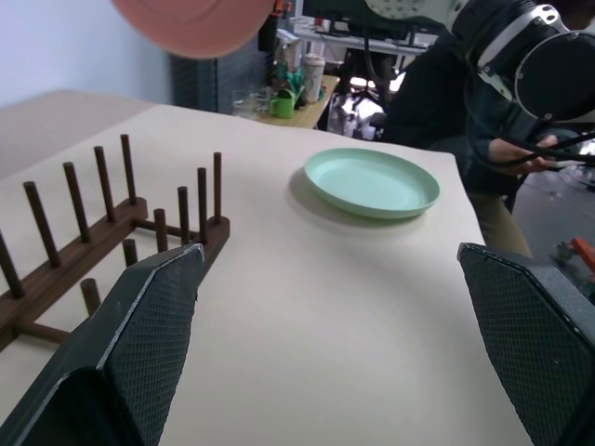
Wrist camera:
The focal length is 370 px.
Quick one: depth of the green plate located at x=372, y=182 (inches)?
I'd estimate 21.7 in.
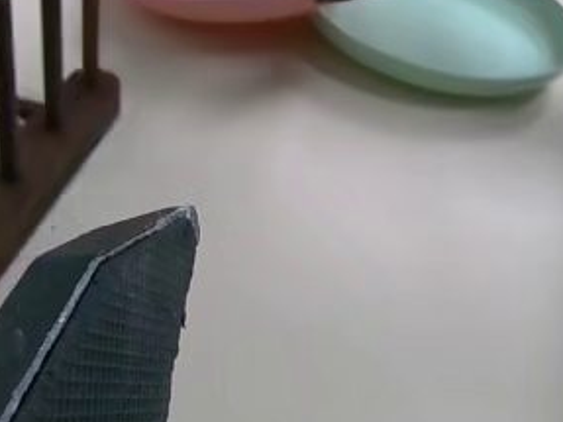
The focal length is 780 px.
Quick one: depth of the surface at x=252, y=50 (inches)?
I'd estimate 18.0 in.
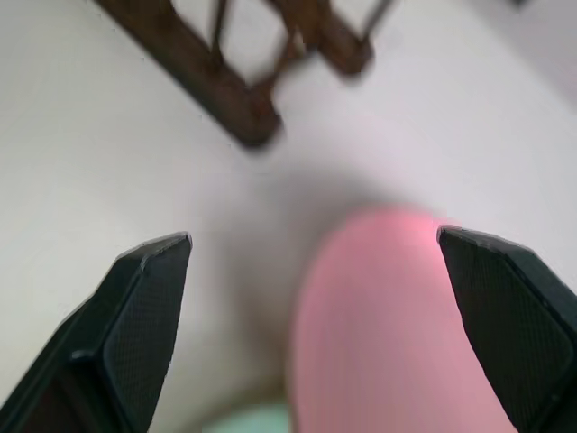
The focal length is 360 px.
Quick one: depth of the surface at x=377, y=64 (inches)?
I'd estimate 11.5 in.
